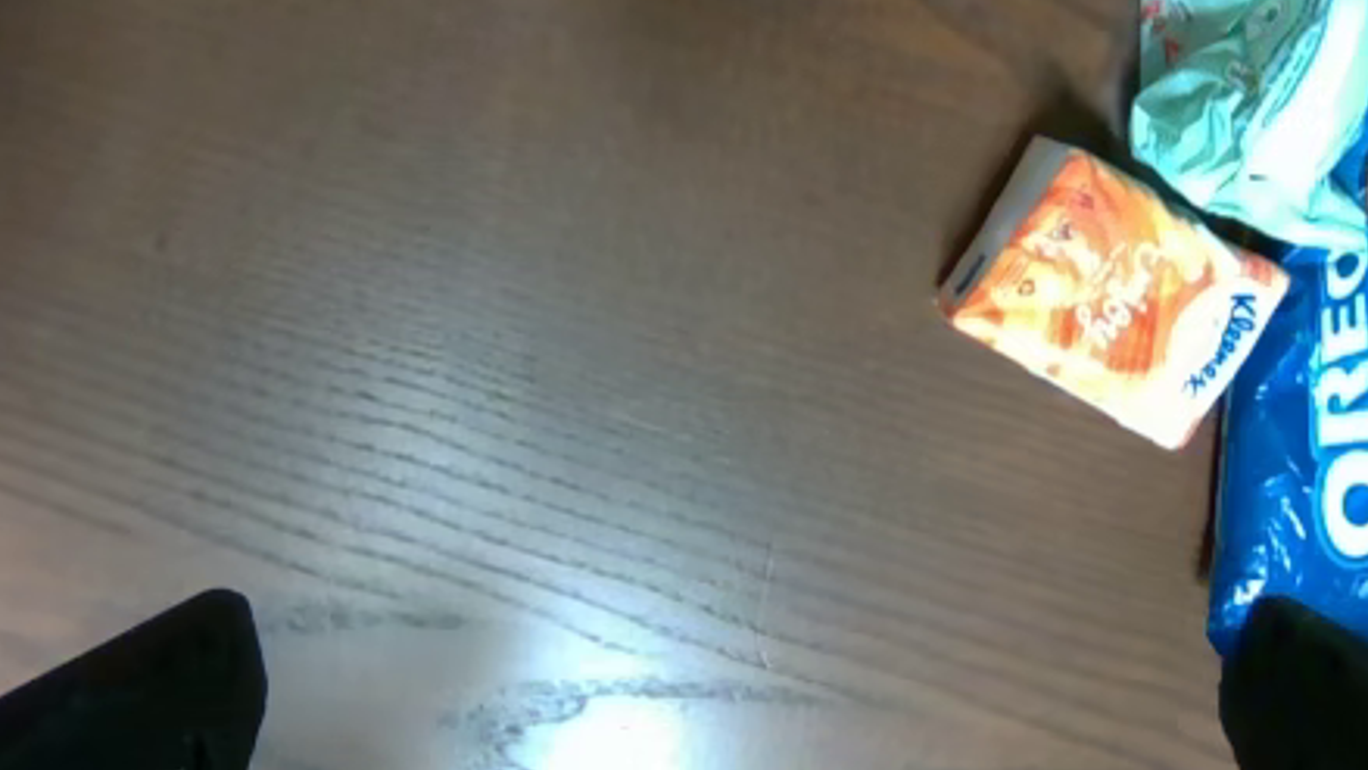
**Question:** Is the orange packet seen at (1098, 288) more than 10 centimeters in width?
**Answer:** No

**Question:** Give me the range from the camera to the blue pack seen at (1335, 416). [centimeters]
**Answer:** It's 26.2 centimeters away.

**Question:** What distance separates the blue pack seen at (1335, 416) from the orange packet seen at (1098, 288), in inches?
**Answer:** Estimated: 3.0 inches.

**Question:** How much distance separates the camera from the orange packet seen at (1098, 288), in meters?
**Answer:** About 0.248 meters.

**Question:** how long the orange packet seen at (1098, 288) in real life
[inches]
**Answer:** About 2.8 inches, I think.

